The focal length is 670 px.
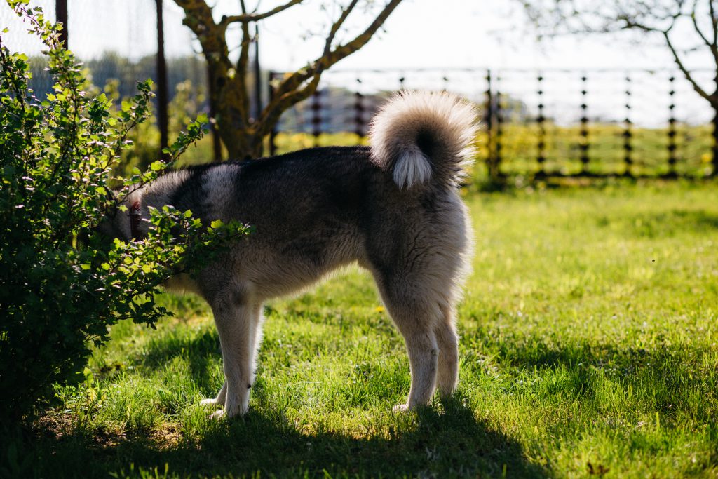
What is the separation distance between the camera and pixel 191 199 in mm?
3754

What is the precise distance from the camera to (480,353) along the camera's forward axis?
431 cm

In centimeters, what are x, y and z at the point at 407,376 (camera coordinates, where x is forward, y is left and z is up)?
(386, -28, -79)

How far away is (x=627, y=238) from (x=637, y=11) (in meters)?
3.22

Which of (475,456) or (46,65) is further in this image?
(46,65)

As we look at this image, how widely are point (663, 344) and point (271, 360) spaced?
7.99ft

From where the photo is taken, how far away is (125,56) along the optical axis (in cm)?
659

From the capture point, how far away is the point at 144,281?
9.87 ft

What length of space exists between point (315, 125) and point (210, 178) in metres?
9.21

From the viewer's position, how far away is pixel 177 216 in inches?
115

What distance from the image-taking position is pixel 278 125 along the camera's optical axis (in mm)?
13102

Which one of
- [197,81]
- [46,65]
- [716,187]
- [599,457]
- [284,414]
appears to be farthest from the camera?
[716,187]

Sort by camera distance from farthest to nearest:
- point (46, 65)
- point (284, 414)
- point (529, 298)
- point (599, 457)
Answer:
point (529, 298) > point (46, 65) > point (284, 414) > point (599, 457)

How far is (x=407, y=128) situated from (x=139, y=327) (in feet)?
9.74

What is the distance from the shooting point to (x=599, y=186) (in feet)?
40.6

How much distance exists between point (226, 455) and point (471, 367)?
64.2 inches

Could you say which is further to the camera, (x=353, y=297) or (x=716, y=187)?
(x=716, y=187)

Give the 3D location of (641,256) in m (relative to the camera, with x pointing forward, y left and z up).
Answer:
(6.64, -2.81, -0.17)

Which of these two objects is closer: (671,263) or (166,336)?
(166,336)

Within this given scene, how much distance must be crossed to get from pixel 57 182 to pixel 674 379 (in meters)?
3.23

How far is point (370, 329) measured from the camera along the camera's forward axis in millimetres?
4793

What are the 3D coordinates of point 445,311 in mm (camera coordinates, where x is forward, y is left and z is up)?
(3789, -493, -407)

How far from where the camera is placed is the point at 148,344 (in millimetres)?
4652
